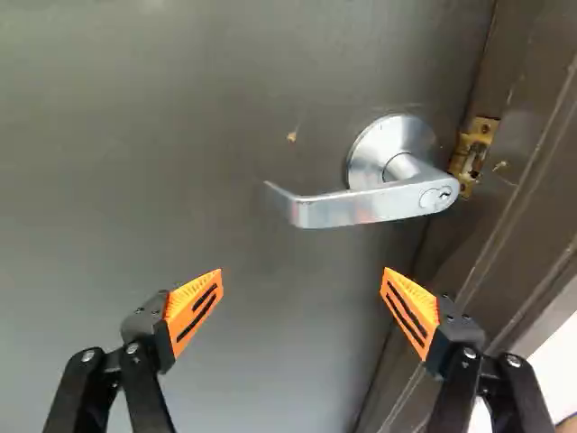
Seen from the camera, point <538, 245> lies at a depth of 151 millimeters.
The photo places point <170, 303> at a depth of 131 millimeters.
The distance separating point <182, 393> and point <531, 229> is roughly 429 millimeters.
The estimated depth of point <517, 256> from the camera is 165 millimeters.
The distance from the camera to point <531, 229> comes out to 154 millimeters.
